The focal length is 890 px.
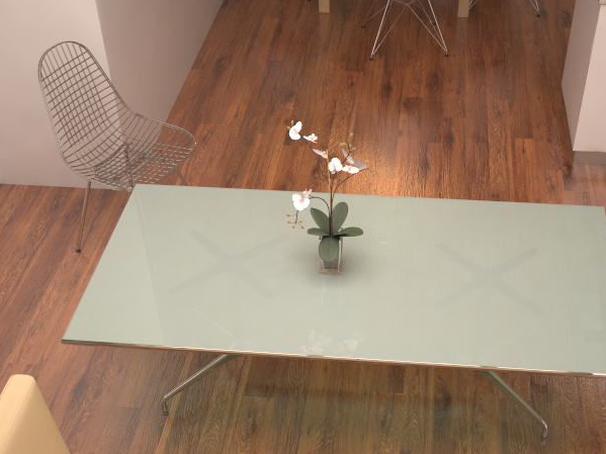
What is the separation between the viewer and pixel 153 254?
332 centimetres

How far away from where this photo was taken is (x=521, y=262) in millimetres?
3205

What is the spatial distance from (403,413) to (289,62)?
3044 mm

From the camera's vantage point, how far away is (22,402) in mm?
2416

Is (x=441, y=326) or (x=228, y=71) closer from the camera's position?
(x=441, y=326)

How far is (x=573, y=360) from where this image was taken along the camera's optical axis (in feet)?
9.15

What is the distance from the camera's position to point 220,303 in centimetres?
308

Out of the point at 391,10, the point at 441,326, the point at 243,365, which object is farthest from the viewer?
the point at 391,10

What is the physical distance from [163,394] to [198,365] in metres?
0.20

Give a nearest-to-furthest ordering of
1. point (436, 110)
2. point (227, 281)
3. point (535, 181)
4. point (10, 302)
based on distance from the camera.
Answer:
1. point (227, 281)
2. point (10, 302)
3. point (535, 181)
4. point (436, 110)

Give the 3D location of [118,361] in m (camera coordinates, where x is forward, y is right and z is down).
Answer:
(3.67, -0.76, 0.55)

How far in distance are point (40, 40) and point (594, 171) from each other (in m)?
2.80

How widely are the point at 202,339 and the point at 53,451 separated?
2.03ft

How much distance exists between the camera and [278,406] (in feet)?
11.2

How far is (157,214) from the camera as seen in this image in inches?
139

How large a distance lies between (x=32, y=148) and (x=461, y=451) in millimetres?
2692

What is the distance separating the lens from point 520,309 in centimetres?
300

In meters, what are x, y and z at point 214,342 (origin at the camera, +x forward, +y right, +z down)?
(2.92, -0.29, 0.38)

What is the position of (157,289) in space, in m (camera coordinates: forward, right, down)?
(3.15, -0.51, 0.22)

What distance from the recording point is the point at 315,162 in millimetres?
4863

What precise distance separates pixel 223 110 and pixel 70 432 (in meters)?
2.49

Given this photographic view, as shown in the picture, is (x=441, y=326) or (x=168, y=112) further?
(x=168, y=112)

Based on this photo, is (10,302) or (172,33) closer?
(10,302)
